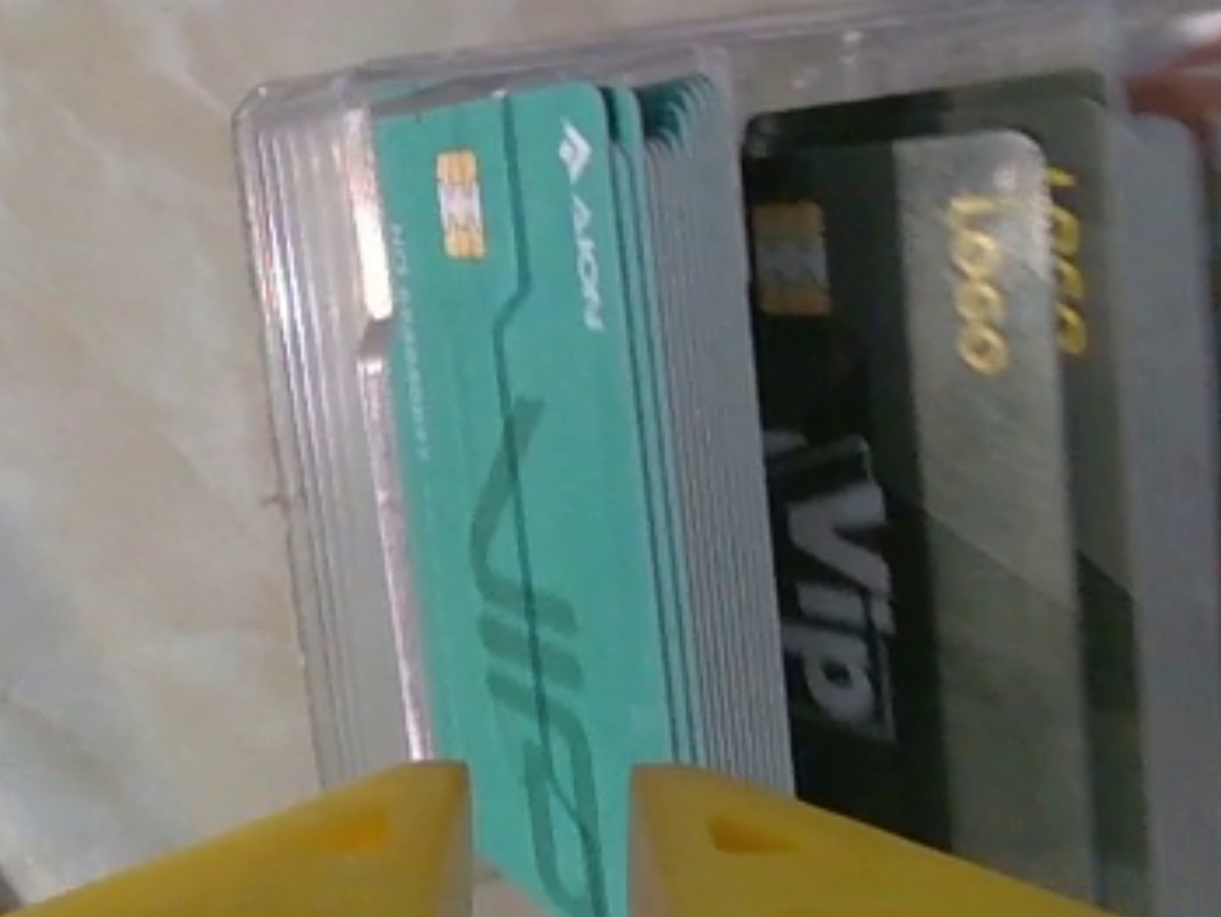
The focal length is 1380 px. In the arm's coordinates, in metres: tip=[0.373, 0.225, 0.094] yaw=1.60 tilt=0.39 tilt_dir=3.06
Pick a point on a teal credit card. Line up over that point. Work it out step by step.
Teal credit card: pixel (533, 540)
Spot straight below the gripper: (529, 636)
Error right in the image: about 0.001 m
Error up in the image: about 0.010 m
Image right, in the arm's axes = (cos(yaw), sin(yaw)) = (cos(1.60), sin(1.60)) = (-0.029, 1.000)
Image up, in the arm's axes = (-sin(yaw), cos(yaw)) = (-1.000, -0.029)
Move = error right * image right + error up * image up = 0.001 * (-0.029, 1.000) + 0.010 * (-1.000, -0.029) = (-0.010, 0.001) m
Target = tip + move = (0.373, 0.225) + (-0.010, 0.001) = (0.363, 0.226) m
Length of the move = sqrt((-0.010)^2 + 0.001^2) = 0.010 m
Lined up before moving (within 0.02 m)? 0.010 < 0.02, so yes
